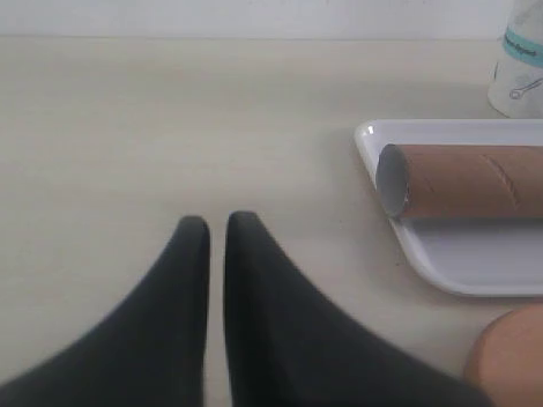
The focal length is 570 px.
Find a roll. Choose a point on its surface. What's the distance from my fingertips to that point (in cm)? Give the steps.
Where the fingertips would meet: at (225, 280), depth ≈ 12.0 cm
Roll: at (423, 180), depth ≈ 37.7 cm
Ahead = object depth - fingertip depth = 37.7 - 12.0 = 25.7 cm
Right of the fingertips ≈ 13.4 cm
Down from the fingertips ≈ 0.2 cm
Straight-line distance = sqrt(ahead^2 + right^2 + down^2) = sqrt(25.7^2 + 13.4^2 + 0.2^2) = 29.0 cm
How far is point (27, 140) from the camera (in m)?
0.49
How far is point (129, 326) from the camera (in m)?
0.07
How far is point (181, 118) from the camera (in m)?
0.53
